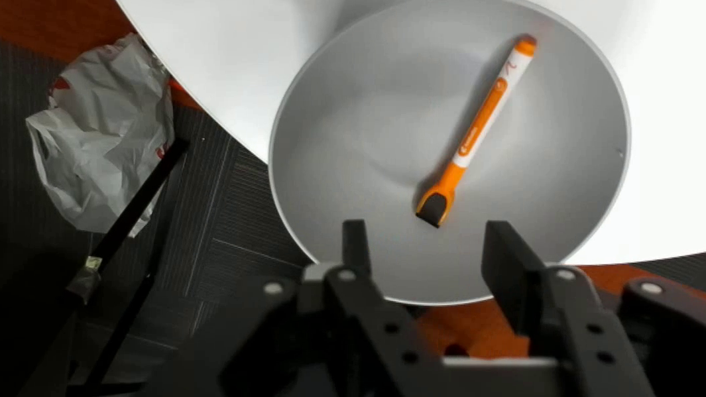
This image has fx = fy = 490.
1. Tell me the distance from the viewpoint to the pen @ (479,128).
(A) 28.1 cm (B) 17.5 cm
(A) 28.1 cm
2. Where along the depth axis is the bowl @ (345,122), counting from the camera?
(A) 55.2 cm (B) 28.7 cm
(B) 28.7 cm
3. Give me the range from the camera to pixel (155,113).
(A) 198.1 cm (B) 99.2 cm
(B) 99.2 cm
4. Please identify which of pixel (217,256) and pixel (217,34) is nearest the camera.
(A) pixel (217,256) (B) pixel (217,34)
(B) pixel (217,34)
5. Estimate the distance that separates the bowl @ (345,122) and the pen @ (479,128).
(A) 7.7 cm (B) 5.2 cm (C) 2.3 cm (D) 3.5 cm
(A) 7.7 cm
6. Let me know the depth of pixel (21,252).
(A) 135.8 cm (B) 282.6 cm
(A) 135.8 cm
